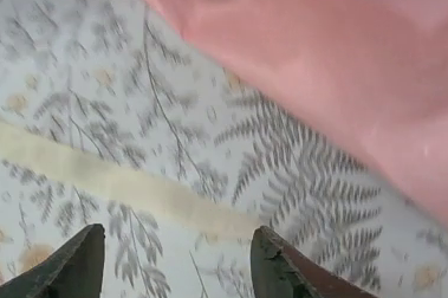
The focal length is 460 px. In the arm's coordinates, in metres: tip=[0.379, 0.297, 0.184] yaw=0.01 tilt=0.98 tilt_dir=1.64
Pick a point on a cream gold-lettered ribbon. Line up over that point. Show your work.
Cream gold-lettered ribbon: at (162, 198)
Spot straight below the gripper: (199, 231)
Offset right in the image ≈ -0.025 m
Offset up in the image ≈ 0.023 m
Image right, in the arm's axes = (cos(yaw), sin(yaw)) = (cos(0.01), sin(0.01)) = (1.000, 0.010)
Image up, in the arm's axes = (-sin(yaw), cos(yaw)) = (-0.010, 1.000)
Move = offset right × image right + offset up × image up = -0.025 × (1.000, 0.010) + 0.023 × (-0.010, 1.000) = (-0.025, 0.023) m
Target = tip + move = (0.379, 0.297) + (-0.025, 0.023) = (0.354, 0.320) m
Distance to move = √((-0.025)² + 0.023²) = 0.034 m
Already lined up (within 0.02 m)? 0.034 ≥ 0.02, so no
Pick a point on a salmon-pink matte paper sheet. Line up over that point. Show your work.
Salmon-pink matte paper sheet: at (398, 20)
Spot straight below the gripper: (199, 231)
Offset right in the image ≈ 0.123 m
Offset up in the image ≈ 0.123 m
Image right, in the arm's axes = (cos(yaw), sin(yaw)) = (cos(0.01), sin(0.01)) = (1.000, 0.010)
Image up, in the arm's axes = (-sin(yaw), cos(yaw)) = (-0.010, 1.000)
Move = offset right × image right + offset up × image up = 0.123 × (1.000, 0.010) + 0.123 × (-0.010, 1.000) = (0.122, 0.124) m
Target = tip + move = (0.379, 0.297) + (0.122, 0.124) = (0.501, 0.421) m
Distance to move = √(0.122² + 0.124²) = 0.174 m
Already lined up (within 0.02 m)? 0.174 ≥ 0.02, so no
